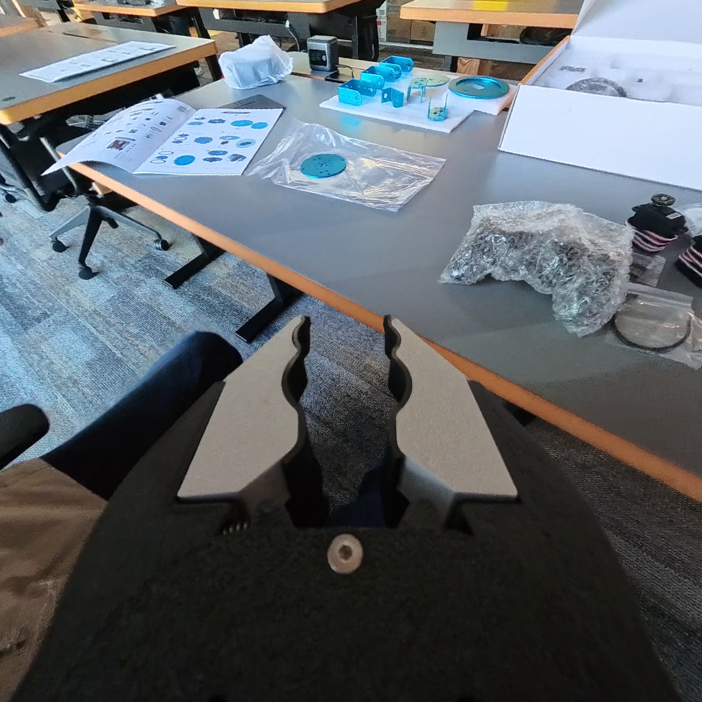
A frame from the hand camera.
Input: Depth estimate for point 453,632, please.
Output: 4.1 centimeters
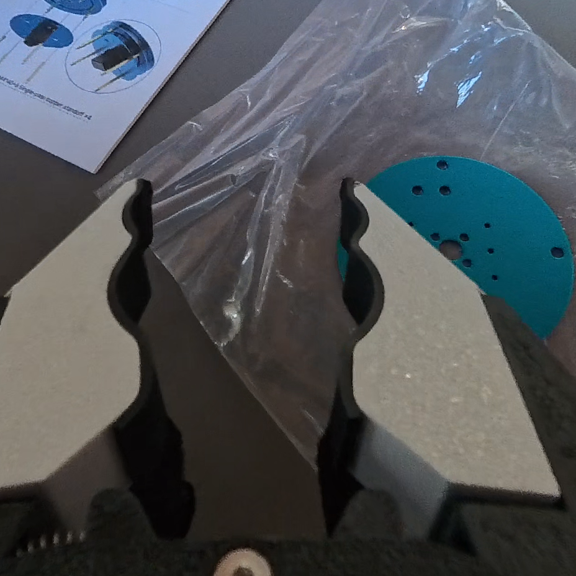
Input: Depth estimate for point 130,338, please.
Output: 8.2 centimeters
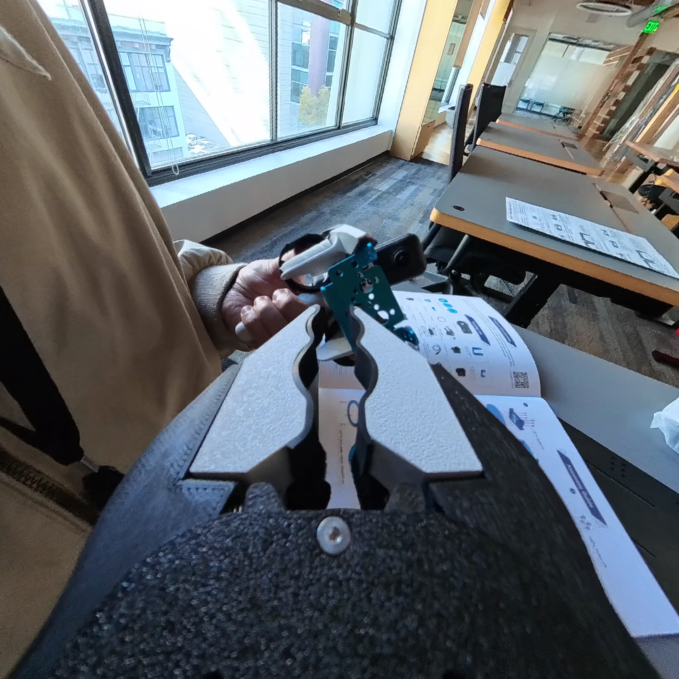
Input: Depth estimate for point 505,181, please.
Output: 112.0 centimeters
